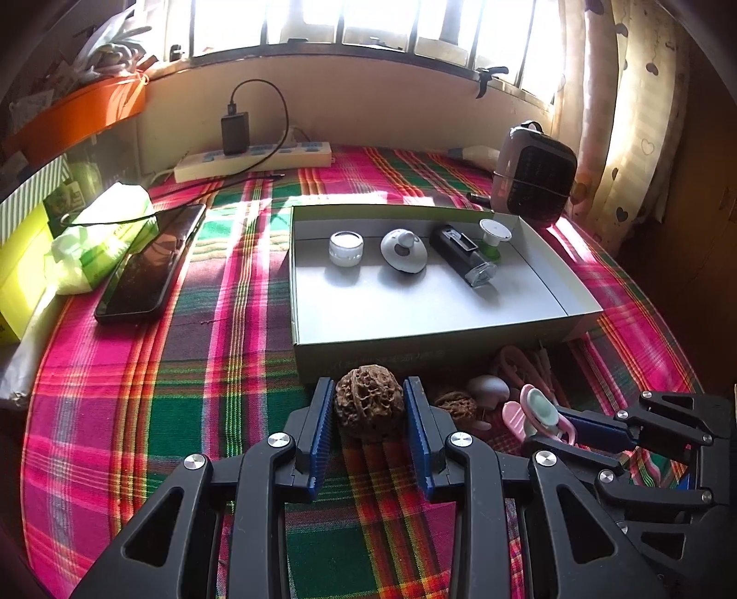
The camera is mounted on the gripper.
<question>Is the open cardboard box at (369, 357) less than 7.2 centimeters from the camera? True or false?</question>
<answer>false</answer>
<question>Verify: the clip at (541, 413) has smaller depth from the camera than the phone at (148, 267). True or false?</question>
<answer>true</answer>
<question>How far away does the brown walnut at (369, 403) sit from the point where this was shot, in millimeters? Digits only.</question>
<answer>103</answer>
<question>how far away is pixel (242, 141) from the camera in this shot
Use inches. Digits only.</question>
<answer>13.6</answer>
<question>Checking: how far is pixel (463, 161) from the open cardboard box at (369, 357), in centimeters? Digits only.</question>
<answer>52.1</answer>
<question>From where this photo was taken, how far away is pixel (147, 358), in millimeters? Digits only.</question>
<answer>147</answer>
